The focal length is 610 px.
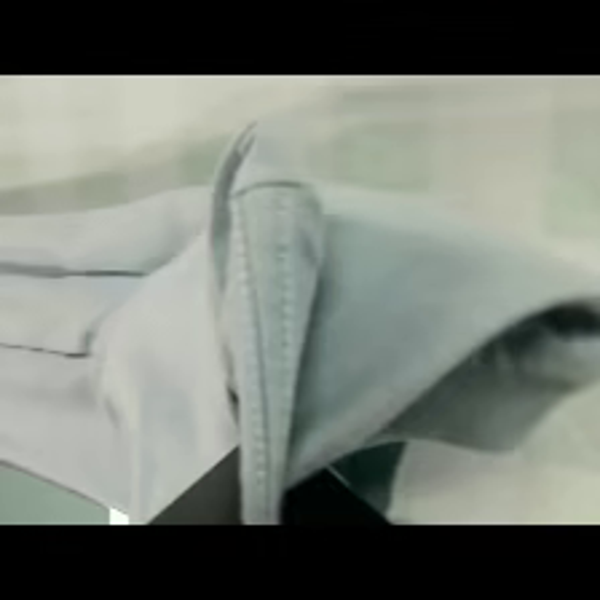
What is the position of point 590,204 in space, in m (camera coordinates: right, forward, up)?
(0.106, 0.198, 0.041)

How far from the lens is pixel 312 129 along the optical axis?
0.25 metres

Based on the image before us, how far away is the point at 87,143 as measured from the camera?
32.3 cm

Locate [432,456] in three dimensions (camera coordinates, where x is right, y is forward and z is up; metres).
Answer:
(0.068, 0.244, -0.049)

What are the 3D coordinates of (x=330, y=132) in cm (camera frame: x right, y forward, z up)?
(2.8, 24.5, 8.0)

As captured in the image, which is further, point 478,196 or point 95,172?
point 95,172

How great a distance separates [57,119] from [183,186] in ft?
0.32

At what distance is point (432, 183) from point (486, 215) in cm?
2.3

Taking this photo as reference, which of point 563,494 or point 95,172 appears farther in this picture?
point 95,172

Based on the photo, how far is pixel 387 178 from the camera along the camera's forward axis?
235 millimetres

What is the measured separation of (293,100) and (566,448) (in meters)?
0.17

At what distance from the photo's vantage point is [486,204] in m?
0.22

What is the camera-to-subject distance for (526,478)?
22.7 cm

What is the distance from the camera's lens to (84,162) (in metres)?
0.33

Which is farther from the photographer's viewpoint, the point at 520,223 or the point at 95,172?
the point at 95,172

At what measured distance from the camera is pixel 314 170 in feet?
0.82

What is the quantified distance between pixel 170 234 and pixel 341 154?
0.09 m

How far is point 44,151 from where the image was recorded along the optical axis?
1.123ft

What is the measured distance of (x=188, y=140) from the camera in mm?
284
